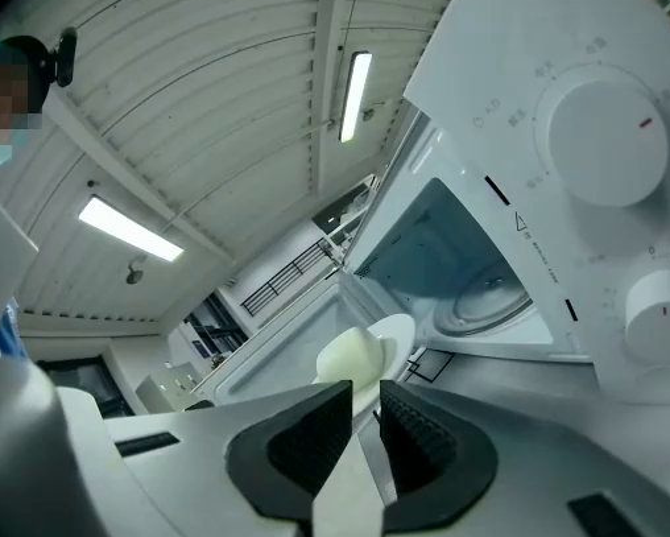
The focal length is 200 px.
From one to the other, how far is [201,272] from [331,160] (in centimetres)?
280.9

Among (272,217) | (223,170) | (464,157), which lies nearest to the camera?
(464,157)

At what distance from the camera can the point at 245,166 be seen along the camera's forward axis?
7.193 feet

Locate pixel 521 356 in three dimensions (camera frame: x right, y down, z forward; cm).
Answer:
(19.3, 9.0, 14.3)

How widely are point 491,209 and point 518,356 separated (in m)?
0.168

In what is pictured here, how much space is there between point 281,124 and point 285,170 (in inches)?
29.81

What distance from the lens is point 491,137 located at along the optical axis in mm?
59

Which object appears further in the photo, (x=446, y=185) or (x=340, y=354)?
(x=340, y=354)

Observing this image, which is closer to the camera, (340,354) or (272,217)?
(340,354)

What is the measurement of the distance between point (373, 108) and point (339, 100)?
482 millimetres

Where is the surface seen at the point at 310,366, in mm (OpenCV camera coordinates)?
(-45, 169, 325)

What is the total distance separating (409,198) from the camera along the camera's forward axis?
158 millimetres

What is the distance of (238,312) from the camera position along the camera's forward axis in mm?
5554

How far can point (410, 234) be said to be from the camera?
440 millimetres

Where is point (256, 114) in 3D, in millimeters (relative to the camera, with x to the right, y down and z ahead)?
(-821, -1551, 1728)

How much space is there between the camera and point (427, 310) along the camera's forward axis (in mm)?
387

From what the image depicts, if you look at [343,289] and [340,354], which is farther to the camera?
[343,289]

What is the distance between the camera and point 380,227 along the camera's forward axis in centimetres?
21.9

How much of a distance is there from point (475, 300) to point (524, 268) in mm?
197

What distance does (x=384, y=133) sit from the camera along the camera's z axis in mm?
3445

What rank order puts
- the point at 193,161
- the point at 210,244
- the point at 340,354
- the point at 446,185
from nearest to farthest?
the point at 446,185
the point at 340,354
the point at 193,161
the point at 210,244

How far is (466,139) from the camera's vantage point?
6.9 centimetres

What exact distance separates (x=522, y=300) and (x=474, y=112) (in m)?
0.217
